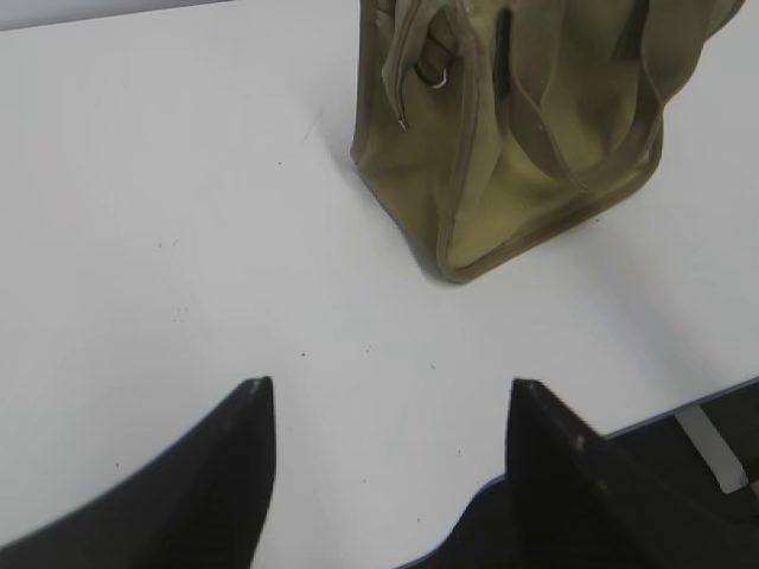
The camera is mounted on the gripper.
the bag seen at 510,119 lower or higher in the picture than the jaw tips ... higher
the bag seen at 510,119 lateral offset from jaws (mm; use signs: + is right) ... 75
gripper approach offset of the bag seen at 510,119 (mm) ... 261
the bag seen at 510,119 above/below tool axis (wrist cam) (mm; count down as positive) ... -28
